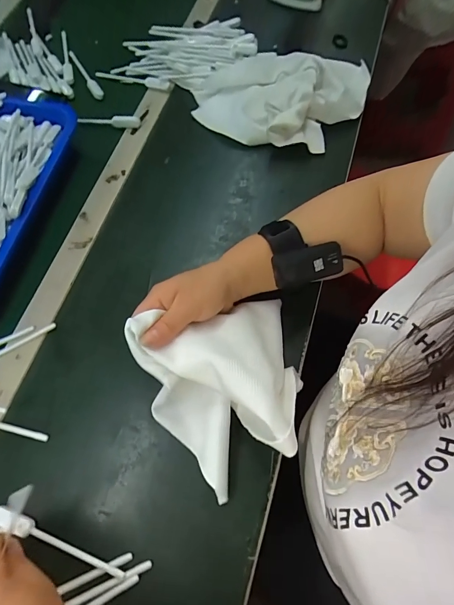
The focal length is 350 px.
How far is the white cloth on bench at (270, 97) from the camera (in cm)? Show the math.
Opposite edges: (193, 92), (360, 112)
Physical size ≈ 24.9 cm
Size in the image = √((360 − 193)² + (112 − 92)²) = 168 px
Distance from the camera = focal length × physical size ÷ size in the image = 350 × 24.9 ÷ 168 = 51.9 cm
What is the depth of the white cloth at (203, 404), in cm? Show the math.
Opposite edges: (127, 321), (295, 452)
Physical size ≈ 20.6 cm
Size in the image = √((295 − 127)² + (452 − 321)²) = 213 px
Distance from the camera = focal length × physical size ÷ size in the image = 350 × 20.6 ÷ 213 = 33.8 cm
